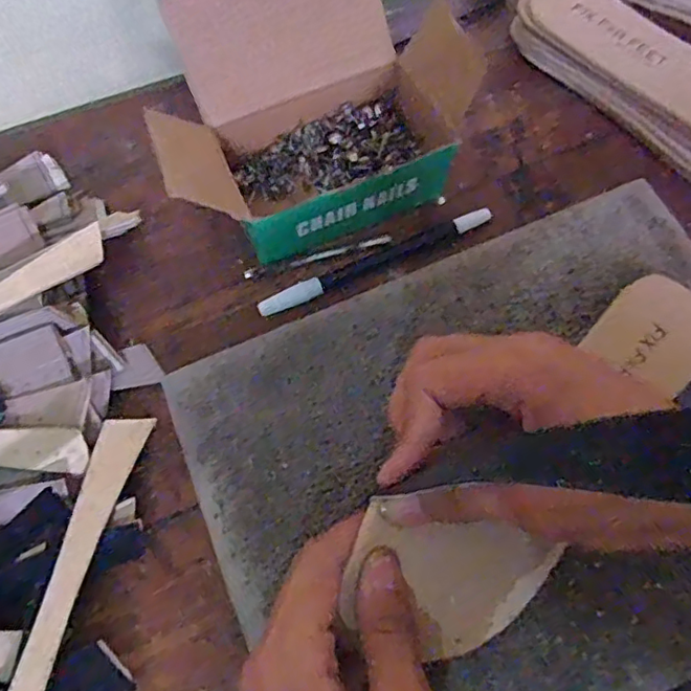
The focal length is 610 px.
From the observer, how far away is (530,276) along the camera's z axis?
0.334 metres

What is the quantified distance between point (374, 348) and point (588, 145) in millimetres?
207

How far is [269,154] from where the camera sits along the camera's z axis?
0.368 meters

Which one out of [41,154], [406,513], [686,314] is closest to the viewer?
[406,513]

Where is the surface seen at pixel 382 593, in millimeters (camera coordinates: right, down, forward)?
(14, 93, 236)

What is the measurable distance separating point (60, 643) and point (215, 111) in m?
0.270

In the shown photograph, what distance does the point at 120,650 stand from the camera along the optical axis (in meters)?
0.274

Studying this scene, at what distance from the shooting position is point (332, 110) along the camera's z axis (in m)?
0.372

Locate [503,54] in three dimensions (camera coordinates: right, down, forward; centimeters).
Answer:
(10.8, -19.9, 41.5)

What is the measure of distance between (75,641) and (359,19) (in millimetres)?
342

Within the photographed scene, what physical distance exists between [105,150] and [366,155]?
0.565 ft

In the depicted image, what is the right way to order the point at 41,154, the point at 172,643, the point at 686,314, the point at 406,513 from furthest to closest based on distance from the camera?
the point at 41,154
the point at 686,314
the point at 172,643
the point at 406,513

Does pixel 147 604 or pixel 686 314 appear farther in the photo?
pixel 686 314

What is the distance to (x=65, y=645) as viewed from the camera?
265 millimetres

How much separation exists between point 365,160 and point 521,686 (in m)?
0.273

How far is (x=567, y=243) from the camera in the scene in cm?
34.3

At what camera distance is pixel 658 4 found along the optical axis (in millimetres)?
427

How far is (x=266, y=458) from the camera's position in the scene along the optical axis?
0.979 ft

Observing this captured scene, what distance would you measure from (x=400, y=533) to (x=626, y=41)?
32.4 centimetres

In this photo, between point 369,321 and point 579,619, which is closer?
point 579,619

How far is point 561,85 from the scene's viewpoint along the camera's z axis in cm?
40.4

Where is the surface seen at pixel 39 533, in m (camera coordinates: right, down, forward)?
(-0.139, 0.085, 0.279)

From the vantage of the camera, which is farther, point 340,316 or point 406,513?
point 340,316
